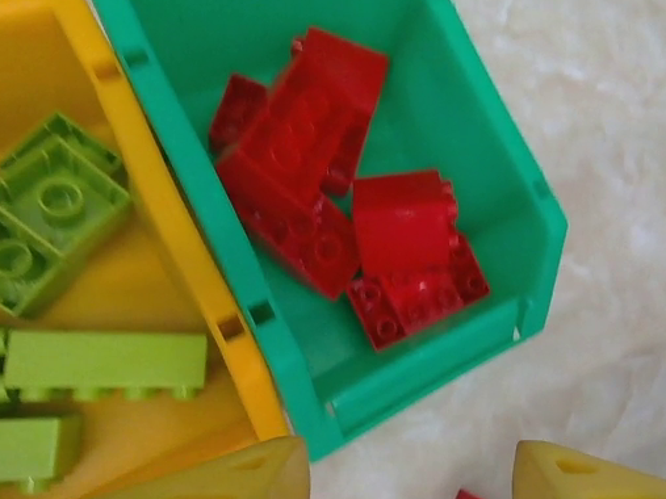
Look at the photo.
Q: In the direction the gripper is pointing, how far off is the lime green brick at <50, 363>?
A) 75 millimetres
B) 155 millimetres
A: A
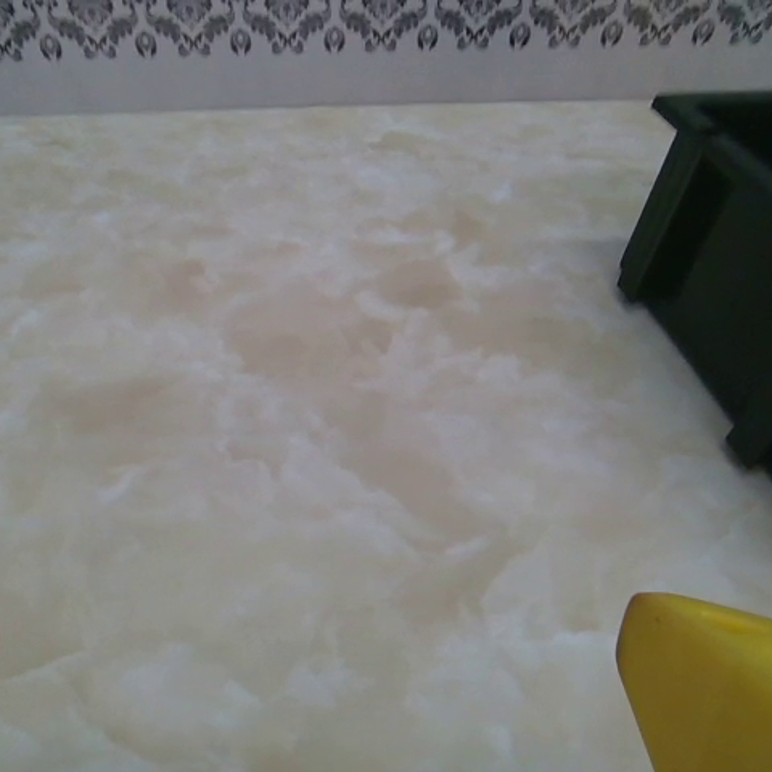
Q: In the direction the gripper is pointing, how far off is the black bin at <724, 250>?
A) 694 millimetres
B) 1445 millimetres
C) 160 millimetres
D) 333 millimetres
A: C
